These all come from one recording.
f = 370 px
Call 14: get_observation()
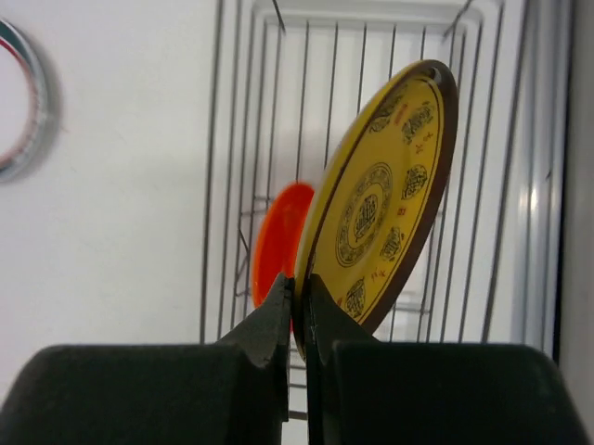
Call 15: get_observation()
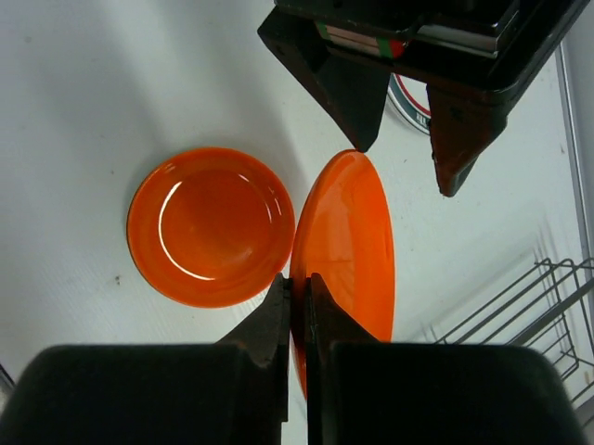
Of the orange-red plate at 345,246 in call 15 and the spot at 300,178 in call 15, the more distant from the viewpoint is the spot at 300,178 in call 15.
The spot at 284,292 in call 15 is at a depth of 121 mm.
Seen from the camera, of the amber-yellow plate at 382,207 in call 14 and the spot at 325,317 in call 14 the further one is the amber-yellow plate at 382,207 in call 14.
